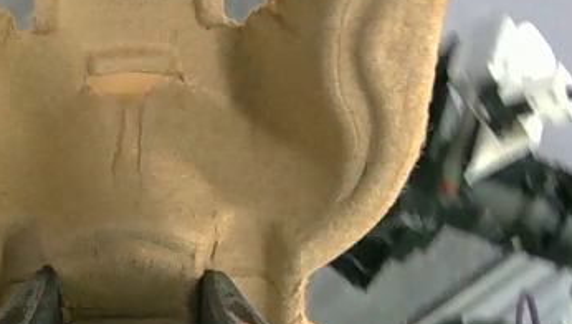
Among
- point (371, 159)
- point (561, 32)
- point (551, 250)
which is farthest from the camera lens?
point (561, 32)

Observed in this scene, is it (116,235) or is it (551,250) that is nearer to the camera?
(116,235)

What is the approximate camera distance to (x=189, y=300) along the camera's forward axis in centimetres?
11.7

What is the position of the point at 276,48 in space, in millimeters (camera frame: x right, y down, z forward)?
(-2, -21, 137)

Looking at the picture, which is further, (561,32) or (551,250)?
(561,32)

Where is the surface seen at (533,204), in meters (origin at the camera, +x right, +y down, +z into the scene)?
(0.134, 0.024, 0.433)

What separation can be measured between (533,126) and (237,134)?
26.7 cm

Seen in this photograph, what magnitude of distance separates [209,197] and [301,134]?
0.022 meters

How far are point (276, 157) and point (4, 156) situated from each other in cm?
5.5

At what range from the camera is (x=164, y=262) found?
0.135m

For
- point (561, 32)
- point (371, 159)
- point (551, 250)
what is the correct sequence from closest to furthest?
point (371, 159), point (551, 250), point (561, 32)

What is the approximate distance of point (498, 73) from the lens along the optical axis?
37.3 centimetres

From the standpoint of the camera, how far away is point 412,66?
0.122 meters

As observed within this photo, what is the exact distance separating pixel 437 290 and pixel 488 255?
0.322 ft

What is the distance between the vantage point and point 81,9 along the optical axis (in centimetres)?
14.8

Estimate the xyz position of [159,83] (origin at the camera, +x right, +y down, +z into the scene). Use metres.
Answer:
(-0.028, -0.017, 0.153)

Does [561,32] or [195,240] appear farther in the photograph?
[561,32]

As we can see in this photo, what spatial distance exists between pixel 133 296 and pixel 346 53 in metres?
0.062

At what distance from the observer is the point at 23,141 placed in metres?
0.143

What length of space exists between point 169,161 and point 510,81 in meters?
0.260

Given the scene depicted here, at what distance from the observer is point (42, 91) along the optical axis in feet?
0.484

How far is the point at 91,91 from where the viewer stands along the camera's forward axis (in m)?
0.151

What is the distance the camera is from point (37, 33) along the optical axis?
0.148 m
